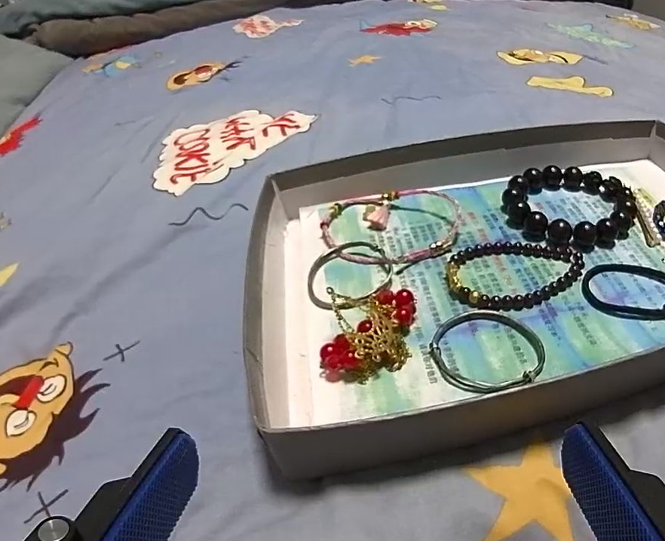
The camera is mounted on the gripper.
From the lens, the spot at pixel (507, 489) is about 14.6cm away.
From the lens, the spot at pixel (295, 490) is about 16.1cm away.
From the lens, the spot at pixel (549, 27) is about 68.7cm away.
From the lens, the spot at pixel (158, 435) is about 18.4cm away.
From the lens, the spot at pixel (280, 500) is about 15.9cm away.
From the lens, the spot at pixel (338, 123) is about 40.7cm away.
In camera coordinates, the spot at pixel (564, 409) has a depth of 15.2cm.
